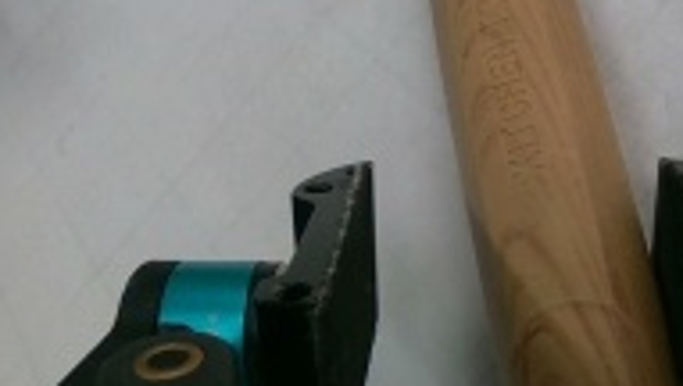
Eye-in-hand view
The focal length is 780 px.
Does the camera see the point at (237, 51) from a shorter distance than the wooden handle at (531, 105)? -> No.
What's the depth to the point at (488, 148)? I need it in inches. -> Looks like 4.5 inches.
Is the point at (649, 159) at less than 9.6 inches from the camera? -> Yes.
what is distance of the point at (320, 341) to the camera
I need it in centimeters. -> About 6.8 centimeters from the camera.
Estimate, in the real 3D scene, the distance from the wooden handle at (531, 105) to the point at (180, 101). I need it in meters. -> Just about 0.090 meters.
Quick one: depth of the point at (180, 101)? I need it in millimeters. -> Around 177 millimeters.
